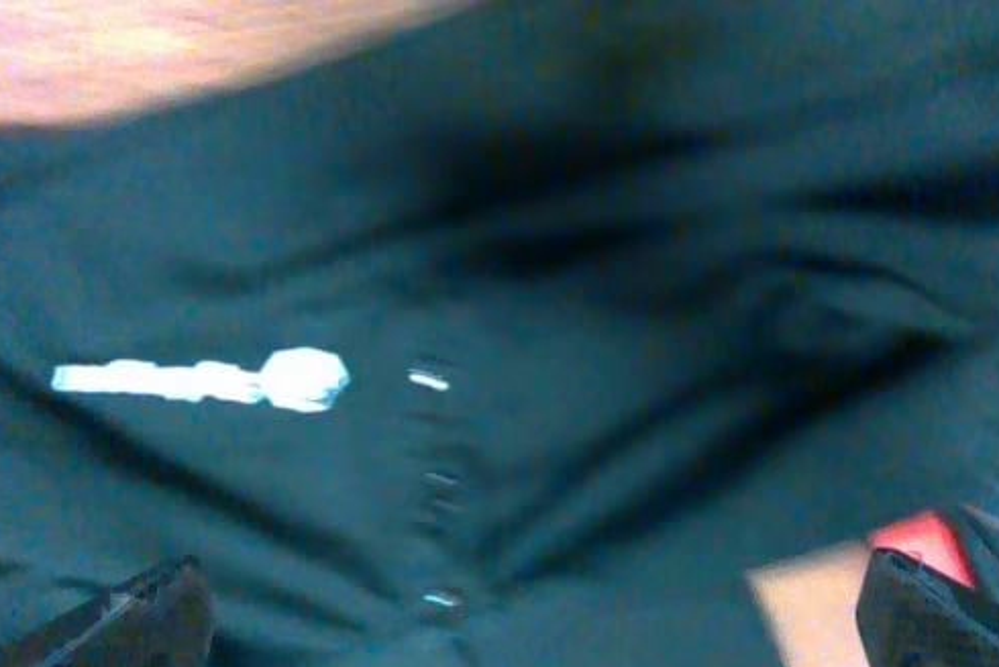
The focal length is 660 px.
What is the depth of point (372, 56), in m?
0.252
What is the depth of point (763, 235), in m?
0.255
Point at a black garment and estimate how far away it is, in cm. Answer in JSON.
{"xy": [741, 233], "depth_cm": 25.6}
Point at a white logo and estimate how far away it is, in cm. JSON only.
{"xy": [300, 380], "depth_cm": 24.6}
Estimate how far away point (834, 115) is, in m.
0.254
